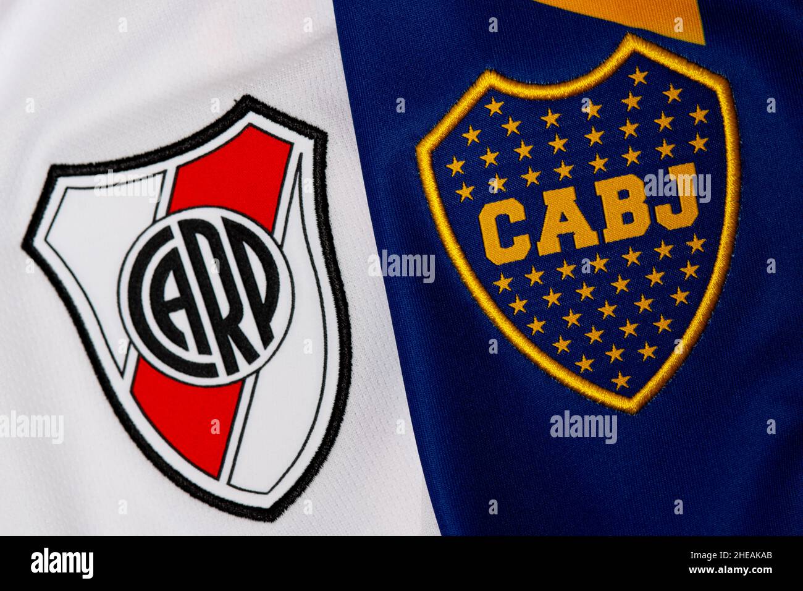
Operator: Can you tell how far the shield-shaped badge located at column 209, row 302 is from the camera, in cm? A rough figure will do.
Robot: around 22 cm
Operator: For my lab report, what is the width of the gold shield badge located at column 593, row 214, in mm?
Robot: around 68 mm
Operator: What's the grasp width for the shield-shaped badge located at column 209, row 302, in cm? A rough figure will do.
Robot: around 5 cm
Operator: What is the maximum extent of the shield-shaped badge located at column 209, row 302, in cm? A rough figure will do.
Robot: around 8 cm
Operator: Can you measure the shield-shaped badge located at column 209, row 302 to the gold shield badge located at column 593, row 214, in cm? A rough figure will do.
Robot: around 8 cm
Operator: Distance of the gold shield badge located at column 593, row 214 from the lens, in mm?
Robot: around 216 mm
